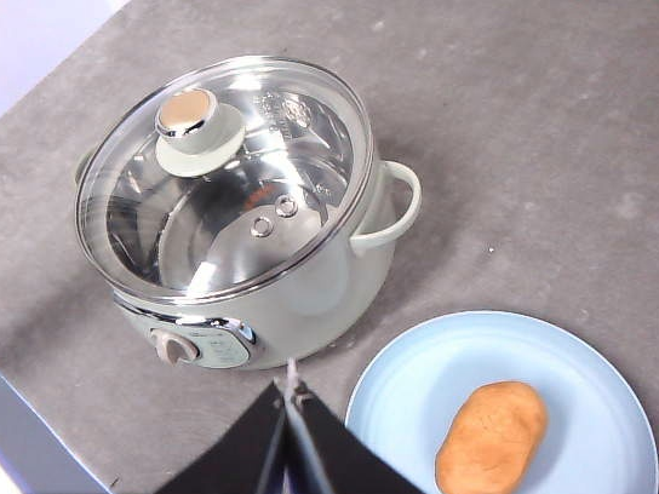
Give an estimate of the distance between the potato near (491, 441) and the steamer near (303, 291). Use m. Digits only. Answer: 0.153
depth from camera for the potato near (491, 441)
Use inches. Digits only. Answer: 13.4
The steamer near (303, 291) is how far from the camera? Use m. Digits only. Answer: 0.376
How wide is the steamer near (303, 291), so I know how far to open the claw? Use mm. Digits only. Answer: 228
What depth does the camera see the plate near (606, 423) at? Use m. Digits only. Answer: 0.375
